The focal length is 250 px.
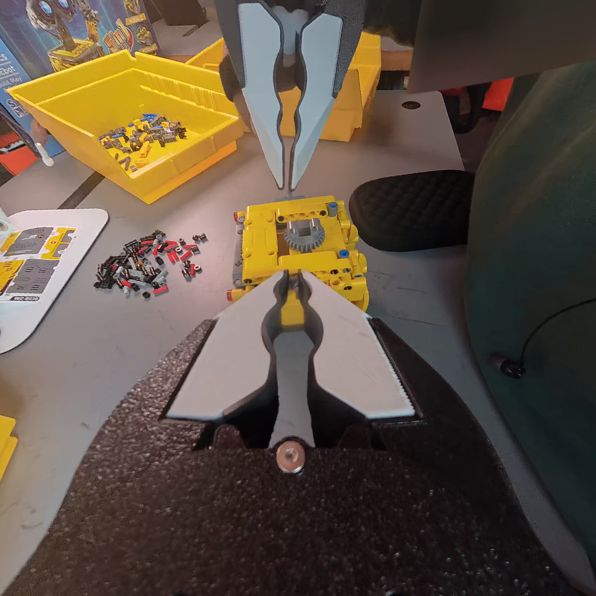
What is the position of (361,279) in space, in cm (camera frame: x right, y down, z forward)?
(4.2, -1.2, 16.3)

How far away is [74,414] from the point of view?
0.724ft

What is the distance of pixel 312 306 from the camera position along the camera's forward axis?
0.341 ft

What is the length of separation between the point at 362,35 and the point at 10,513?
785 millimetres

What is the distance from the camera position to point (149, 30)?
0.50 m

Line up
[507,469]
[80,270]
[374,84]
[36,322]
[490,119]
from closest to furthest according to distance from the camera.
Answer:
[507,469]
[36,322]
[80,270]
[374,84]
[490,119]

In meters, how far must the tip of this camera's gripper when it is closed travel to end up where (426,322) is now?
0.16

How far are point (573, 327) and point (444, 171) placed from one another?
26.9cm

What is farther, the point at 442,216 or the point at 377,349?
the point at 442,216

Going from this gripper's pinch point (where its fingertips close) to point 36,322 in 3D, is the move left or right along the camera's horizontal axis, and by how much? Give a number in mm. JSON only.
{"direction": "left", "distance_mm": 285}

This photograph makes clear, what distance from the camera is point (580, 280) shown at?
0.15 m

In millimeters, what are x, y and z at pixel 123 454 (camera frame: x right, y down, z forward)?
(-39, 35, 56)

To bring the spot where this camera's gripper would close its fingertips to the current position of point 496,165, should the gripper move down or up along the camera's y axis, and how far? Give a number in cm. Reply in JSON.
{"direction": "up", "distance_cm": 9.9}

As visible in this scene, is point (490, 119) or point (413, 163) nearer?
point (413, 163)

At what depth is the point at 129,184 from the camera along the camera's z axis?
1.115ft

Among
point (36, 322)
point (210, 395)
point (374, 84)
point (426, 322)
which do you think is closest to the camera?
point (210, 395)

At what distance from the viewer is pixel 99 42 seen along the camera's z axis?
0.45 m

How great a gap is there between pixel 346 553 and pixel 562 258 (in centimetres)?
21.1

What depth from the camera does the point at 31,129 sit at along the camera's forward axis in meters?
0.44

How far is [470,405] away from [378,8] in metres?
0.35

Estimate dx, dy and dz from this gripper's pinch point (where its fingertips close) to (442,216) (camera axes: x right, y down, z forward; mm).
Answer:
(172, -83, 145)

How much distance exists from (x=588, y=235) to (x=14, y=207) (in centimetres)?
67.8

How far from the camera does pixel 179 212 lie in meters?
0.36

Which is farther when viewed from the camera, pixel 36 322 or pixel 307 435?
pixel 36 322

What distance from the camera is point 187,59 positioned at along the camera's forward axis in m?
0.55

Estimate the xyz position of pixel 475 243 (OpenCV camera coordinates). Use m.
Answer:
(0.162, -0.050, 0.228)

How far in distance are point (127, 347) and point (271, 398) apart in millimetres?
244
